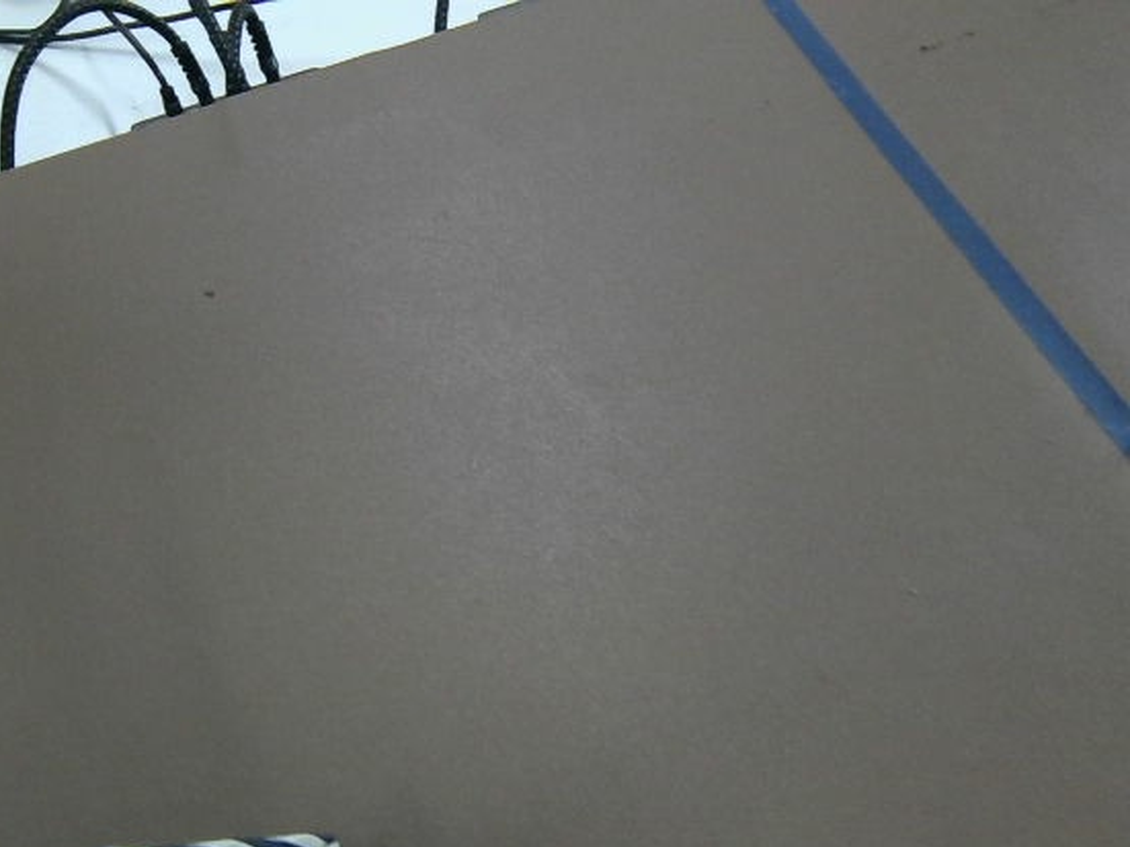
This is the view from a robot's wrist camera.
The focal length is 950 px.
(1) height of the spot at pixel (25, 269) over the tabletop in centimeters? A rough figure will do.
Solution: 0
